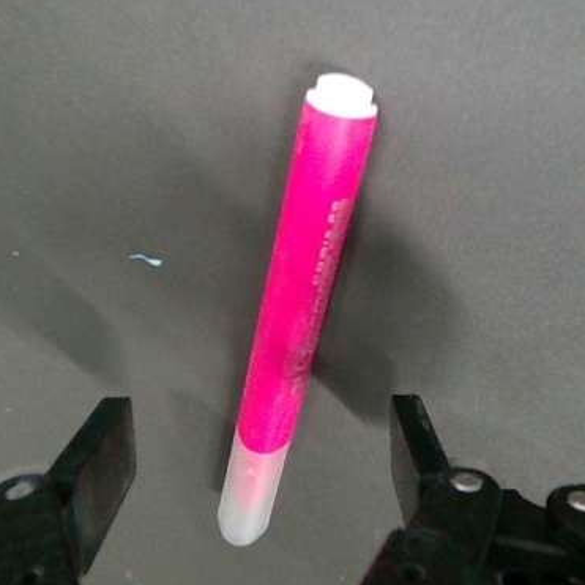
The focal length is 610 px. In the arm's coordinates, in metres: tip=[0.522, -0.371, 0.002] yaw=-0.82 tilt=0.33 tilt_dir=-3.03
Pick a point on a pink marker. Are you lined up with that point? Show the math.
Pink marker: at (305, 292)
Going straight down, the gripper lands at: (263, 449)
Gap right in the image ≈ 0.014 m
Gap up in the image ≈ 0.051 m
Image right, in the arm's axes = (cos(yaw), sin(yaw)) = (cos(-0.82), sin(-0.82)) = (0.682, -0.731)
Image up, in the arm's axes = (-sin(yaw), cos(yaw)) = (0.731, 0.682)
Move = gap right × image right + gap up × image up = 0.014 × (0.682, -0.731) + 0.051 × (0.731, 0.682) = (0.047, 0.025) m
Target = tip + move = (0.522, -0.371) + (0.047, 0.025) = (0.569, -0.346) m
Length of the move = √(0.047² + 0.025²) = 0.053 m
Lined up (within 0.02 m)? 0.053 ≥ 0.02, so no
